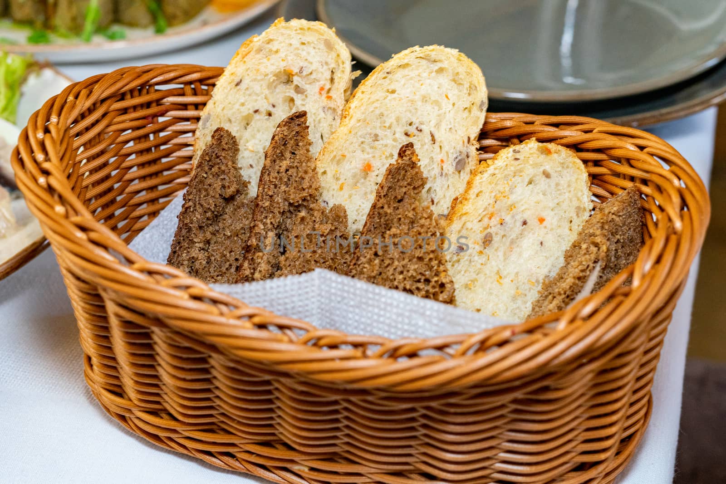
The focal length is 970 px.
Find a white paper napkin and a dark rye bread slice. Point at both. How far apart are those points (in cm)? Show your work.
White paper napkin: at (329, 296), depth ≈ 36.4 cm
Dark rye bread slice: at (292, 212), depth ≈ 44.3 cm
Gap in the image plane ≈ 3.9 cm
Depth gap = 44.3 - 36.4 = 7.9 cm
Total distance = √(gap in the image plane² + depth gap²) = √(3.9² + 7.9²) = 8.8 cm
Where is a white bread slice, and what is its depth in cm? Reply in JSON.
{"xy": [402, 118], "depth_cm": 45.1}
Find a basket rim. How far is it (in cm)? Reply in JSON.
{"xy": [332, 344], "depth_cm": 34.1}
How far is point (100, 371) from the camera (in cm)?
41.1
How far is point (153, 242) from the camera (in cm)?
46.1
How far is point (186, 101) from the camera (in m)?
0.493
